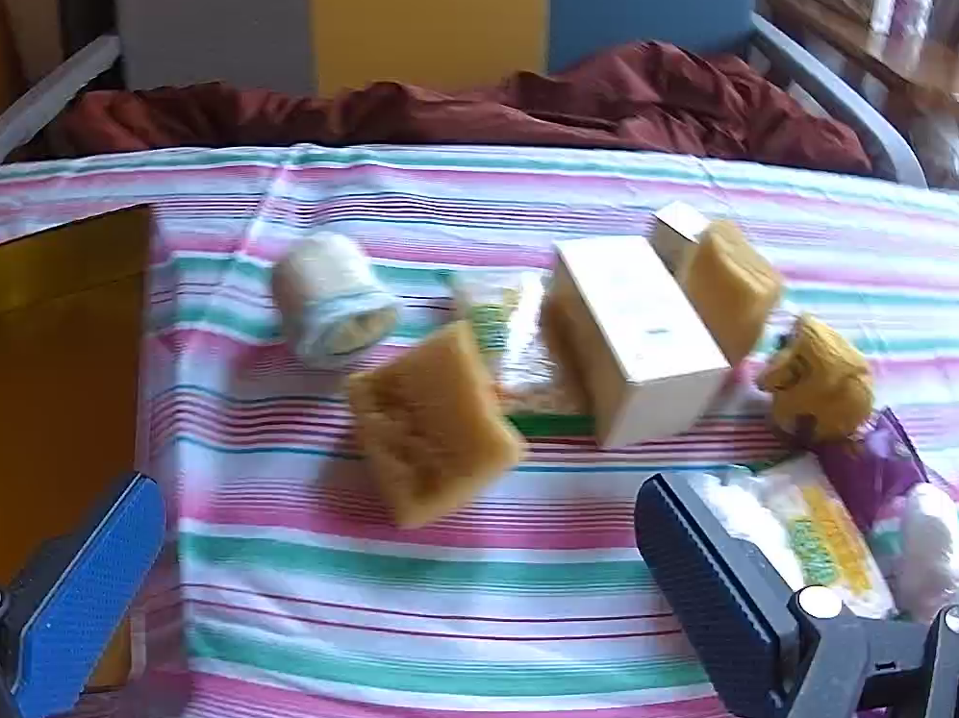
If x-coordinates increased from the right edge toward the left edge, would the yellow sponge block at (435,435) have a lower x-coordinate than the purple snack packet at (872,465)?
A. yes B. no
B
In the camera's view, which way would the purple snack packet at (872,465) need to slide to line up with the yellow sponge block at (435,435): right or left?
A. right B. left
B
